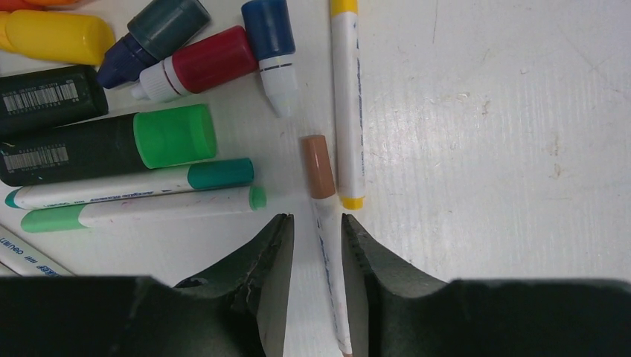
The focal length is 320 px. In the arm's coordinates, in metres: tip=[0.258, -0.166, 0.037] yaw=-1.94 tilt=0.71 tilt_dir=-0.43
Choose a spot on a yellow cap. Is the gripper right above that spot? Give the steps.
Yellow cap: at (353, 204)
Spot straight below the gripper: (315, 210)
Gap right in the image: about 0.020 m
Gap up in the image: about 0.004 m
Image right, in the arm's axes = (cos(yaw), sin(yaw)) = (cos(-1.94), sin(-1.94)) = (-0.361, -0.933)
Image up, in the arm's axes = (-sin(yaw), cos(yaw)) = (0.933, -0.361)
Move = gap right * image right + gap up * image up = 0.020 * (-0.361, -0.933) + 0.004 * (0.933, -0.361) = (-0.003, -0.020) m
New position = tip + move = (0.258, -0.166) + (-0.003, -0.020) = (0.255, -0.186) m
Length of the move = sqrt((-0.003)^2 + (-0.020)^2) = 0.02022 m
Lined up (within 0.02 m)? 0.02022 >= 0.02, so no
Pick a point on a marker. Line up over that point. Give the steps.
Marker: at (344, 18)
Spot straight below the gripper: (315, 210)
Gap right in the image: about 0.014 m
Gap up in the image: about 0.093 m
Image right, in the arm's axes = (cos(yaw), sin(yaw)) = (cos(-1.94), sin(-1.94)) = (-0.361, -0.933)
Image up, in the arm's axes = (-sin(yaw), cos(yaw)) = (0.933, -0.361)
Move = gap right * image right + gap up * image up = 0.014 * (-0.361, -0.933) + 0.093 * (0.933, -0.361) = (0.082, -0.047) m
New position = tip + move = (0.258, -0.166) + (0.082, -0.047) = (0.340, -0.213) m
Length of the move = sqrt(0.082^2 + (-0.047)^2) = 0.095 m
Lined up before moving (within 0.02 m)? 0.095 >= 0.02, so no
